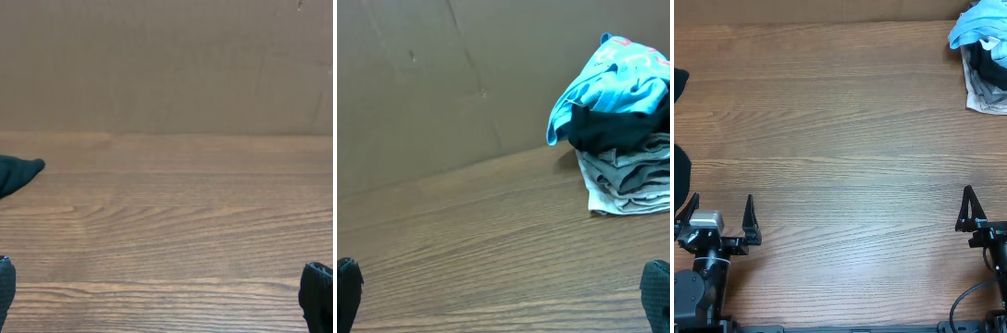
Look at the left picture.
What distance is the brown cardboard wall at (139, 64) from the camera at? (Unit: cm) 54.9 centimeters
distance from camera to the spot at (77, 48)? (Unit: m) 0.526 meters
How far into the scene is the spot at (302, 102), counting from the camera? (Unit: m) 0.623 meters
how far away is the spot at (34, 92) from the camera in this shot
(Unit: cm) 56.2 centimeters
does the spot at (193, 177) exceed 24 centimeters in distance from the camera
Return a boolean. True
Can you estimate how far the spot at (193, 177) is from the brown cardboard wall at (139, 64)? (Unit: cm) 23.6 centimeters
